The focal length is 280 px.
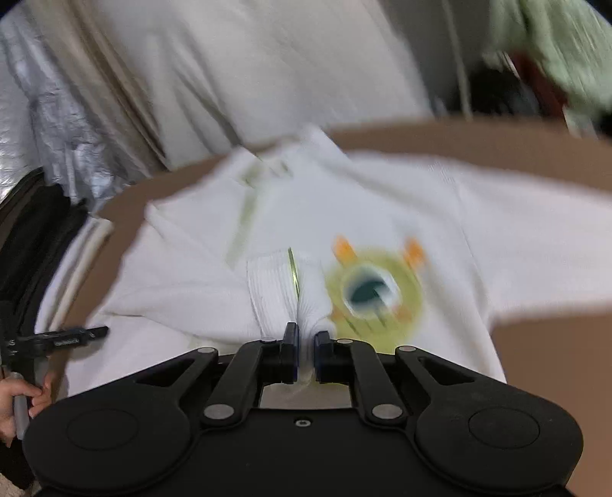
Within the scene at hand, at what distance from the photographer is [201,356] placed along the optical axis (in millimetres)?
86

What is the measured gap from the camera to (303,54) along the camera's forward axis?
603 mm

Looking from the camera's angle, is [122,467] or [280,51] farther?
[280,51]

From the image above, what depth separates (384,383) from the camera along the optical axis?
0.070 meters

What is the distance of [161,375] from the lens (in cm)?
7.5

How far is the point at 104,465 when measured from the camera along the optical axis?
0.107 ft

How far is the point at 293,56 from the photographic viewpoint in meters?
0.610

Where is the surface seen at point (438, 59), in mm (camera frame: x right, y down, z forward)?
(377, -566, 559)

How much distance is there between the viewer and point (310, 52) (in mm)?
597

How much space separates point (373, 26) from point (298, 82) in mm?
261

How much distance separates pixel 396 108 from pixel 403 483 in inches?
30.03

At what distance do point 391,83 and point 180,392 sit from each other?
76.3 centimetres

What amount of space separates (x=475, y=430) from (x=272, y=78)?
81.9 cm

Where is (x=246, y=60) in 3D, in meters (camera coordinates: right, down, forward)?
(-0.154, -0.574, 0.636)

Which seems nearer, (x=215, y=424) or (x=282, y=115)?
(x=215, y=424)

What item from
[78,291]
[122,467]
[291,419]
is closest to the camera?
[122,467]

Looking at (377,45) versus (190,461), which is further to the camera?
(377,45)

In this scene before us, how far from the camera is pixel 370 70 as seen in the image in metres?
0.583

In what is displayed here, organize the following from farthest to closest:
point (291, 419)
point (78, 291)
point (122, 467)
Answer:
point (78, 291), point (291, 419), point (122, 467)

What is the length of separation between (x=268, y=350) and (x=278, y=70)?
0.772 meters

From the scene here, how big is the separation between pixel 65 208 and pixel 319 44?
715 millimetres

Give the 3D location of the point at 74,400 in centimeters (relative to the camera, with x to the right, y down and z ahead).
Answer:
(-5.8, 3.5, 4.9)

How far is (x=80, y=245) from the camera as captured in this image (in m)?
0.439
